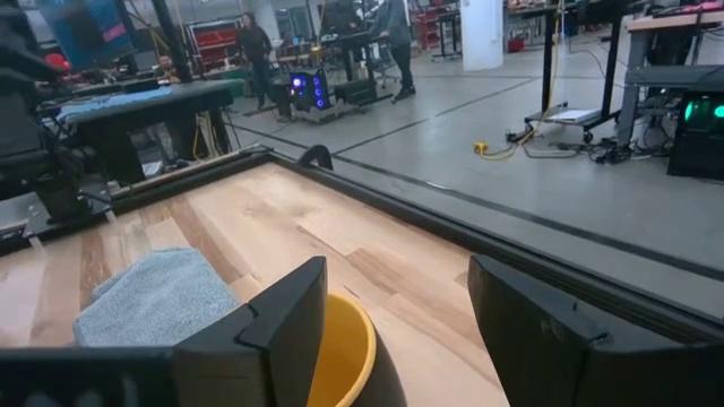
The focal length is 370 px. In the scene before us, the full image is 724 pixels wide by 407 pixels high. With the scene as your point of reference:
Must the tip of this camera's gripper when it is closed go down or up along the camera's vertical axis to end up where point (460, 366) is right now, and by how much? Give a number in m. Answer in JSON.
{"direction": "down", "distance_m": 0.097}

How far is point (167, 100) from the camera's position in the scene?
1021mm

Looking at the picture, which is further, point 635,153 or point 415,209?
point 635,153

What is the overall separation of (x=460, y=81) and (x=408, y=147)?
2633mm

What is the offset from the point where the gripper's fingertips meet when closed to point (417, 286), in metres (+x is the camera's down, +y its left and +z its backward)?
(0.058, -0.042, -0.239)

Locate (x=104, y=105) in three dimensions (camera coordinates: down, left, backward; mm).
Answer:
(-267, 690, -974)

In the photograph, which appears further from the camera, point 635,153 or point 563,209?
point 635,153

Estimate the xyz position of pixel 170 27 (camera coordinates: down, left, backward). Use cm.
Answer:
(-66.0, 71.3, -135.0)

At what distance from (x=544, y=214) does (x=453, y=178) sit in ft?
2.586

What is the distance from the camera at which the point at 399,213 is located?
0.473 metres

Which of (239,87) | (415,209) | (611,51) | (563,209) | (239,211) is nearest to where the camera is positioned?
(415,209)

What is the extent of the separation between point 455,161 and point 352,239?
2729mm

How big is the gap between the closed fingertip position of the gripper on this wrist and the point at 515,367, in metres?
0.041

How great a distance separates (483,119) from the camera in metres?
3.934

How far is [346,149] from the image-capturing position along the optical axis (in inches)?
149.41

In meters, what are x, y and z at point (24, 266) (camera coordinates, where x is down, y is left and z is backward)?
(0.088, 0.489, -0.526)

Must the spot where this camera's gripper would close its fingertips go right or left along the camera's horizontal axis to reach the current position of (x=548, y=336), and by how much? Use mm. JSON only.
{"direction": "right", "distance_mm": 24}

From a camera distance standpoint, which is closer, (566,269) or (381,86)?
(566,269)

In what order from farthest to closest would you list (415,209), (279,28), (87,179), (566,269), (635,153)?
(279,28) → (635,153) → (87,179) → (415,209) → (566,269)

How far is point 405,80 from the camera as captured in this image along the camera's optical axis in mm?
5118

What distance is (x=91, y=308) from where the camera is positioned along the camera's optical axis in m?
0.351

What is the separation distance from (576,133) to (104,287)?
347.8 cm

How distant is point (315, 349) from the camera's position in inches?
3.54

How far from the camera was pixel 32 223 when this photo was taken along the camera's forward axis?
2.014 ft

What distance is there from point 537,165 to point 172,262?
2763 millimetres

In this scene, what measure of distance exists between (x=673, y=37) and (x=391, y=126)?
258.5cm

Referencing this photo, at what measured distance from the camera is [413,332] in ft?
0.976
